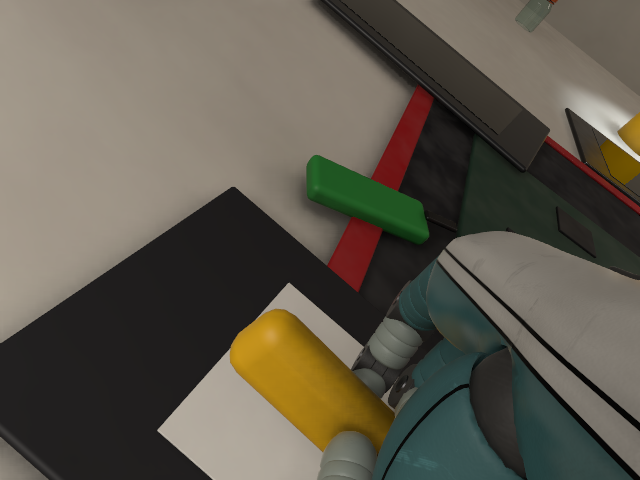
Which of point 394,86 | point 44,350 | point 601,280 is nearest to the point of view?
point 601,280

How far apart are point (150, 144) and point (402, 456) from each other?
0.28 meters

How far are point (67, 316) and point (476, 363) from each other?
17.5 cm

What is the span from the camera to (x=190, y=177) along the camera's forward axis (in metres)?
0.32

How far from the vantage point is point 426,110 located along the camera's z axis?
1.841 feet

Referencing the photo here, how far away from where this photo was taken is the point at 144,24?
40.0 centimetres

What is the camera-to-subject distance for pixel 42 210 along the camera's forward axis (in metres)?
0.25

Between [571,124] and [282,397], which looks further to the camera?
[571,124]

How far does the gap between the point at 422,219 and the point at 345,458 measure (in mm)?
264

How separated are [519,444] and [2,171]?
0.26 m

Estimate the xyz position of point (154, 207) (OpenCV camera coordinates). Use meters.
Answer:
(-0.092, -0.018, 0.288)

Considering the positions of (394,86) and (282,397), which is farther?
(394,86)

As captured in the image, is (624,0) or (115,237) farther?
(624,0)

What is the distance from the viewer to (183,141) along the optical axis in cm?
33.7

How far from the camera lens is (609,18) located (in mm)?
2365

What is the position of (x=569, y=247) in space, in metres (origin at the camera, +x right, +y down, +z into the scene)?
(0.252, 0.008, 0.523)

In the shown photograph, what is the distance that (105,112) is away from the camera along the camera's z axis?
0.32 m

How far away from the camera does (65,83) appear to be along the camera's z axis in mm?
314

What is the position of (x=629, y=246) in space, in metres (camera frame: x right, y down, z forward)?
(0.382, 0.008, 0.639)

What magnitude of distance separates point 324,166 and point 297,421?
228mm

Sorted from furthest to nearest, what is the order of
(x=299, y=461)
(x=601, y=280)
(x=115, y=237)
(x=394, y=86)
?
1. (x=394, y=86)
2. (x=115, y=237)
3. (x=299, y=461)
4. (x=601, y=280)

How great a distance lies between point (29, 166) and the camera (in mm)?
262

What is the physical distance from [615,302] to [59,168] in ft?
0.89
